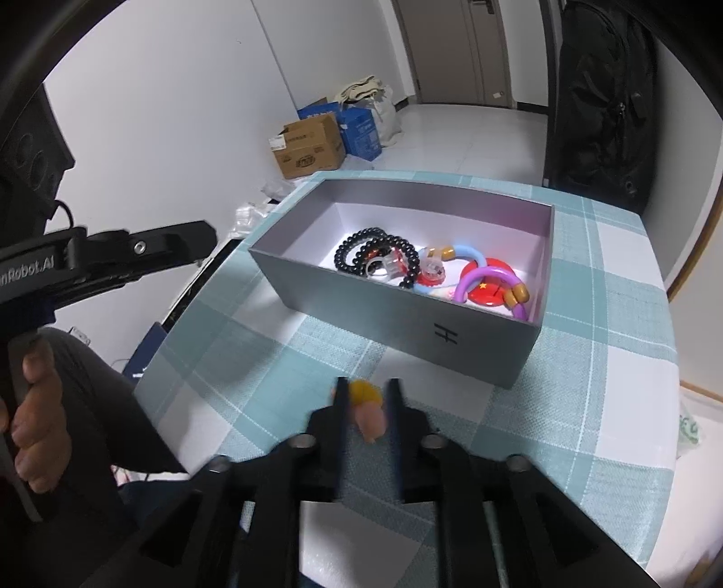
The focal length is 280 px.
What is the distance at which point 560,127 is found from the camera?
0.323 m

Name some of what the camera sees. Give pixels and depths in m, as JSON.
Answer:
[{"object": "grey box", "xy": [407, 312], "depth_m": 0.132}, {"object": "pig charm", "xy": [368, 414], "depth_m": 0.124}, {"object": "checked tablecloth", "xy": [280, 353], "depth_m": 0.193}]

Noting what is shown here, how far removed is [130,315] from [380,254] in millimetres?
996

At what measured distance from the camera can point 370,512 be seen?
118 mm

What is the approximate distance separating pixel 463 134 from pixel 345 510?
1766 mm

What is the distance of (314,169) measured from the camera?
1033 millimetres

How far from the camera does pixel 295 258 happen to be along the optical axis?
0.706ft

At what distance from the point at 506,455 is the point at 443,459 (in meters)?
0.076

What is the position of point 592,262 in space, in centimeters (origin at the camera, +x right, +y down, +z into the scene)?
(18.3, -4.2, 17.1)

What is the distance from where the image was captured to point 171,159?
0.683 meters

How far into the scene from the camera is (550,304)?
163 millimetres

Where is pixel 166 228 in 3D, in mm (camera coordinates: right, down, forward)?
(-89, -38, 95)

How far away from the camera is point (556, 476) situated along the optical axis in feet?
0.334

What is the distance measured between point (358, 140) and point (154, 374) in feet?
4.224

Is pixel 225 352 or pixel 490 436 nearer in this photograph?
pixel 490 436

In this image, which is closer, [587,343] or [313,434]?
[313,434]

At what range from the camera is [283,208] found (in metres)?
0.325

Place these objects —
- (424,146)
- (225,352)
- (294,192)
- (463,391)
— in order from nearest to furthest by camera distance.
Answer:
(463,391)
(225,352)
(294,192)
(424,146)
